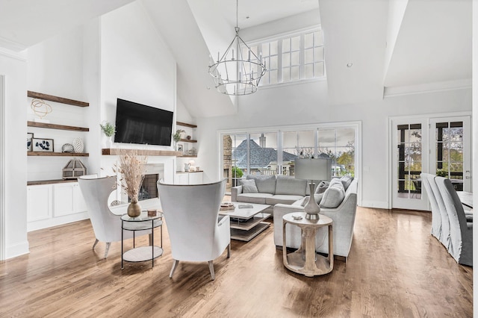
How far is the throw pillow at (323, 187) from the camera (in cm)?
427.7
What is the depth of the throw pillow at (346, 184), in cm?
445.1
